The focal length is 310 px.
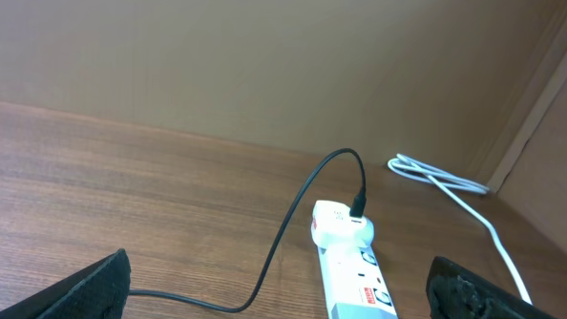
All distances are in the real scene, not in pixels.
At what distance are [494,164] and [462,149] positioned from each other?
0.077m

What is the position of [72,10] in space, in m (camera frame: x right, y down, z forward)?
(-0.351, -0.248, 0.502)

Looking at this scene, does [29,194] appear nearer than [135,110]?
Yes

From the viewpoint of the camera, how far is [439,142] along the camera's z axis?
639mm

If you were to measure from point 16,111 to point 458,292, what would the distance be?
2.282ft

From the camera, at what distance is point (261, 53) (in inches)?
21.51

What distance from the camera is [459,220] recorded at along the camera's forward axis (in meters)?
0.519

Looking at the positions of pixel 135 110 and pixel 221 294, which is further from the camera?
pixel 135 110

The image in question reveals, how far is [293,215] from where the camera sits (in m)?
0.435

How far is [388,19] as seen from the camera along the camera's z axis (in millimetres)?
529

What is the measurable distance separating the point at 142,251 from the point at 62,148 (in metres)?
0.259

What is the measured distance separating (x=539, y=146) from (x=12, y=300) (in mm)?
774

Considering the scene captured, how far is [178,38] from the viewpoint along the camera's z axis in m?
0.529

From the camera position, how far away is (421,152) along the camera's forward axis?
2.125ft

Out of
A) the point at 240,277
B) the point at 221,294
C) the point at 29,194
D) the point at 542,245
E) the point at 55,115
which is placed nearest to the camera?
the point at 221,294

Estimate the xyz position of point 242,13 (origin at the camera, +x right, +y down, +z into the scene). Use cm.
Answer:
(-6.8, -24.5, 51.6)

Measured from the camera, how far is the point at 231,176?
49.2cm

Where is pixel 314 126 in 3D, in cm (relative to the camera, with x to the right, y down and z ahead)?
(6.1, -6.5, 61.4)

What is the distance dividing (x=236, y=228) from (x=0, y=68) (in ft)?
1.748

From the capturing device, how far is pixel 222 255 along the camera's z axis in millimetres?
341

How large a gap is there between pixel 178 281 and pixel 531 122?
0.675m

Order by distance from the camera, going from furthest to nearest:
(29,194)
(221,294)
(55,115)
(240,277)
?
1. (55,115)
2. (29,194)
3. (240,277)
4. (221,294)

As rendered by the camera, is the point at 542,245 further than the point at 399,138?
No
